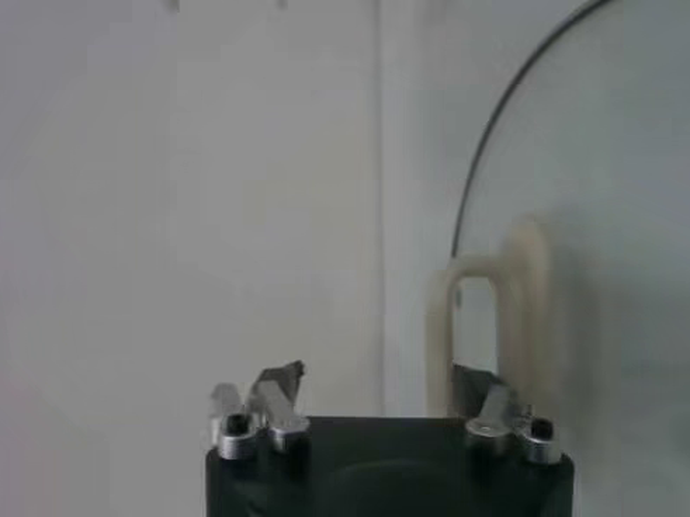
Give the depth of the point at <599, 38> relative to the camera.
(a) 0.093 metres (b) 0.132 metres (c) 0.188 metres
(c)
Find out if the cover at pixel <638, 266> is farther than 0.1 metres from the camera
(a) Yes (b) No
(a)
Guess how far the point at <187, 141> is from the lens.
(a) 0.255 metres (b) 0.174 metres (c) 0.373 metres (d) 0.546 metres
(d)
Depth of the point at <337, 267> from the viewer?
(a) 4.198 metres (b) 2.154 metres (c) 0.567 metres (d) 1.105 metres
(c)
